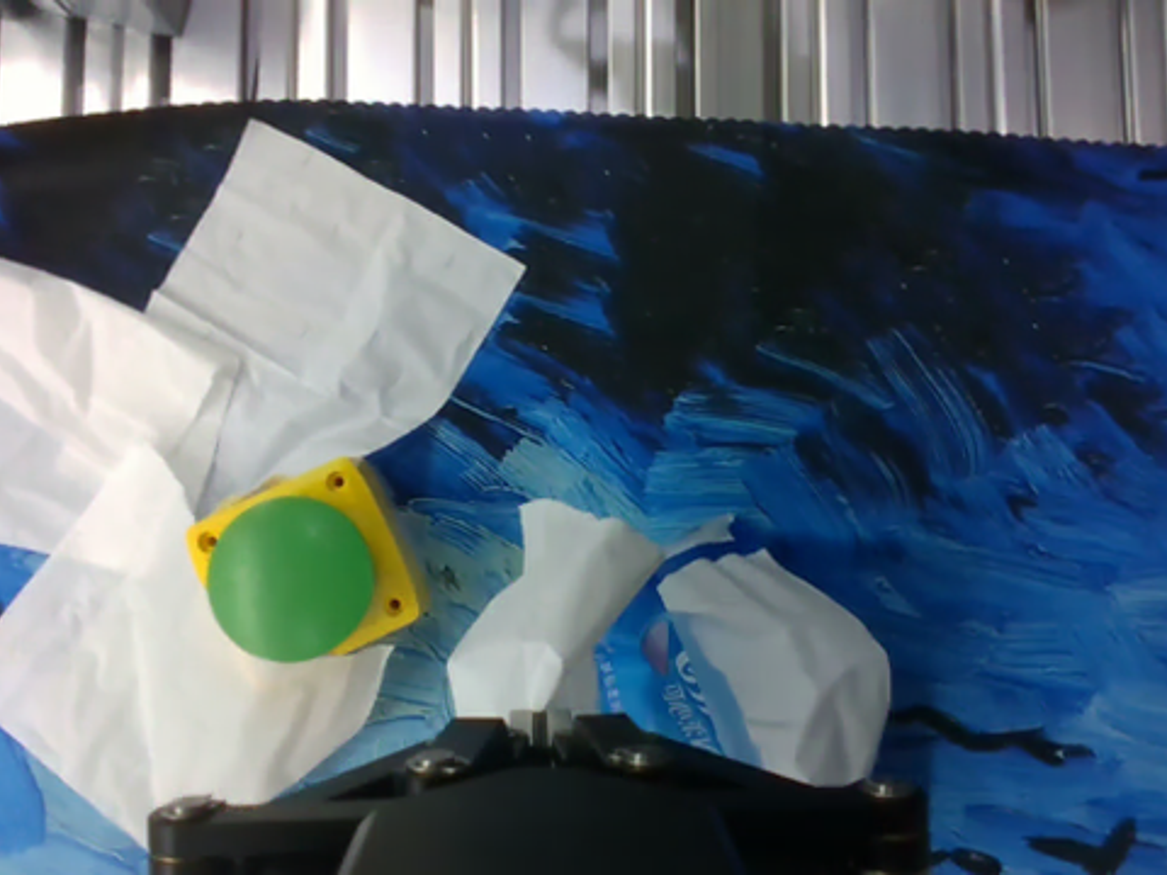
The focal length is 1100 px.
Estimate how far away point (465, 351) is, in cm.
48.4
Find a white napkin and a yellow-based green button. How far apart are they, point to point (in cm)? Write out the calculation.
White napkin: at (105, 672), depth ≈ 47.1 cm
Yellow-based green button: at (290, 579), depth ≈ 39.1 cm
Offset in the image plane ≈ 11.0 cm
Depth offset = 47.1 - 39.1 = 8.0 cm
Distance = √(offset in the image plane² + depth offset²) = √(11.0² + 8.0²) = 13.6 cm
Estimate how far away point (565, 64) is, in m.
0.497
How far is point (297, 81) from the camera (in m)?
0.496
